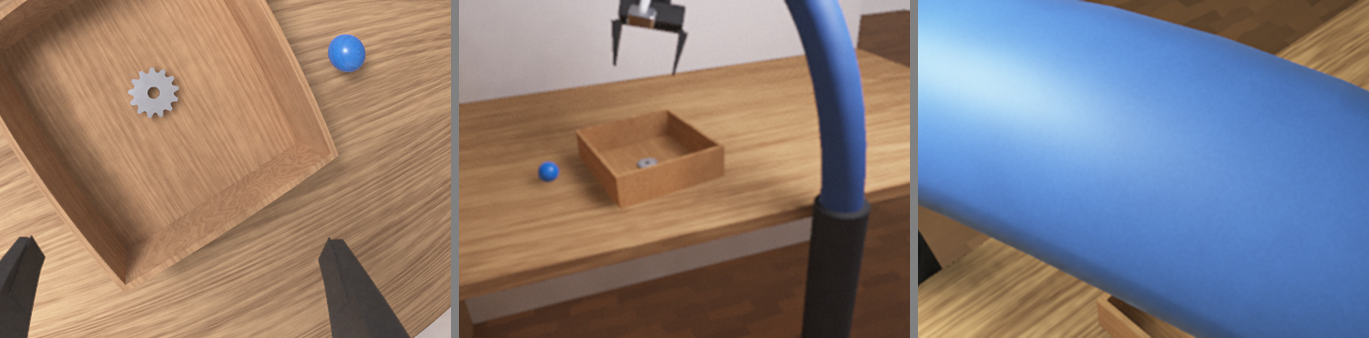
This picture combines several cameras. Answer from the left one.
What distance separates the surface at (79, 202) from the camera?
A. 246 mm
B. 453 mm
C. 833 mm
A. 246 mm

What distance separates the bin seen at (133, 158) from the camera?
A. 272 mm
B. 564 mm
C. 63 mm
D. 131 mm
A. 272 mm

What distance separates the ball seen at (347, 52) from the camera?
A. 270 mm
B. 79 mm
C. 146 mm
A. 270 mm

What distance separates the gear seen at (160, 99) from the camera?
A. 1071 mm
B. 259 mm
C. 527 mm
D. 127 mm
B. 259 mm

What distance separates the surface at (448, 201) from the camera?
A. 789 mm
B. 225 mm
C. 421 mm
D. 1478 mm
C. 421 mm

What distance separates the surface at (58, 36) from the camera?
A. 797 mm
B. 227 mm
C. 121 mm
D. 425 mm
B. 227 mm

